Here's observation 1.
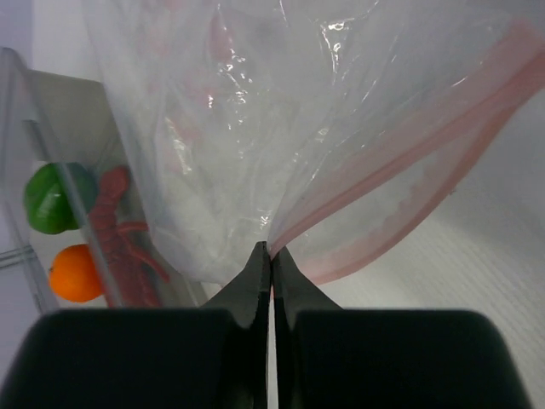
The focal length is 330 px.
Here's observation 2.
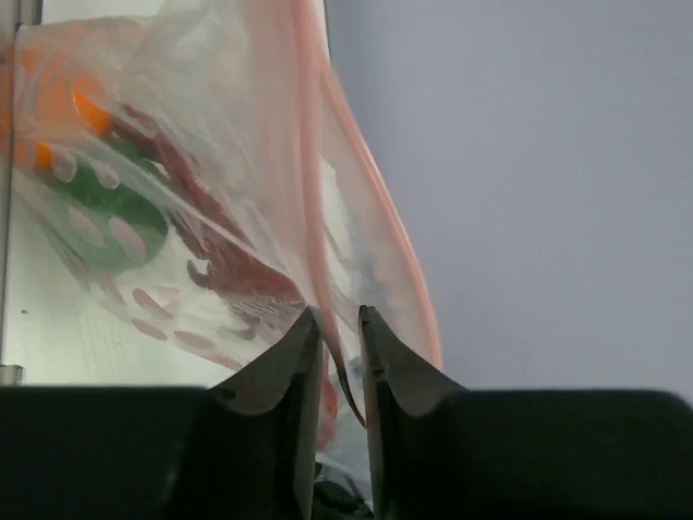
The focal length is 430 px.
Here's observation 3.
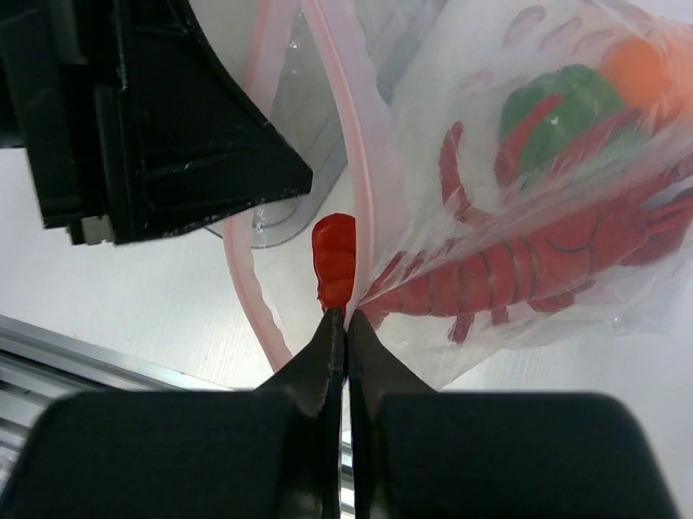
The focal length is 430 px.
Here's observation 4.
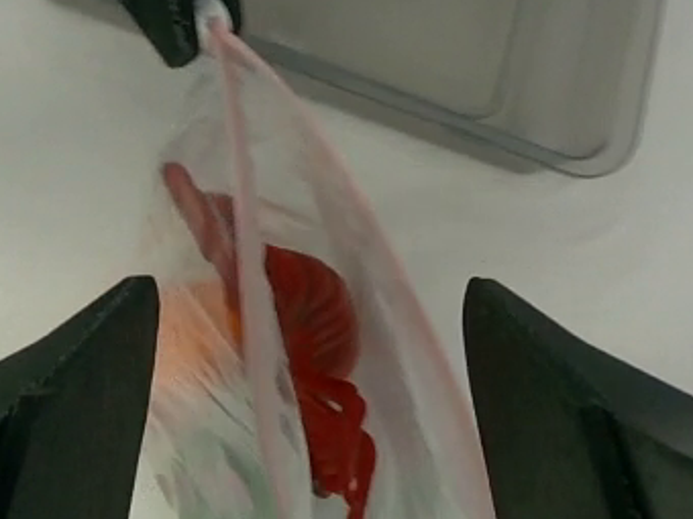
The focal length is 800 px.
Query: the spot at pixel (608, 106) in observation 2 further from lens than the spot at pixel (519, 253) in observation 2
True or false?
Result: False
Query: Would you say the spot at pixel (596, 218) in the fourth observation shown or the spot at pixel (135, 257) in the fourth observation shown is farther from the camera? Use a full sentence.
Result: Of the spot at pixel (596, 218) in the fourth observation shown and the spot at pixel (135, 257) in the fourth observation shown, the one sitting further away is the spot at pixel (596, 218) in the fourth observation shown.
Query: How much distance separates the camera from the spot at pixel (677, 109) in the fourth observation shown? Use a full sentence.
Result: The depth of the spot at pixel (677, 109) in the fourth observation shown is 622 millimeters.
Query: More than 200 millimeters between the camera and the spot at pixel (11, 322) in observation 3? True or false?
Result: True
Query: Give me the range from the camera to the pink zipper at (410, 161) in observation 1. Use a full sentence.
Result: The depth of the pink zipper at (410, 161) in observation 1 is 165 millimeters.
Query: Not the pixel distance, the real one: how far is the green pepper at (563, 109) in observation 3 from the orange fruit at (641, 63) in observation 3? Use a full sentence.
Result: The orange fruit at (641, 63) in observation 3 lies at a distance from the green pepper at (563, 109) in observation 3 of about 54 millimeters.
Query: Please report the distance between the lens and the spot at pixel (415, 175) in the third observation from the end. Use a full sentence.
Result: The depth of the spot at pixel (415, 175) in the third observation from the end is 646 millimeters.
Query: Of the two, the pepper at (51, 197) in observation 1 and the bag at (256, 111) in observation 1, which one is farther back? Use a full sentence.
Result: Between the pepper at (51, 197) in observation 1 and the bag at (256, 111) in observation 1, the more distant from the lens is the pepper.
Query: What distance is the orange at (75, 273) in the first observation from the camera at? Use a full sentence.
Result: Relative to the camera, the orange at (75, 273) in the first observation sits at a depth of 410 millimeters.
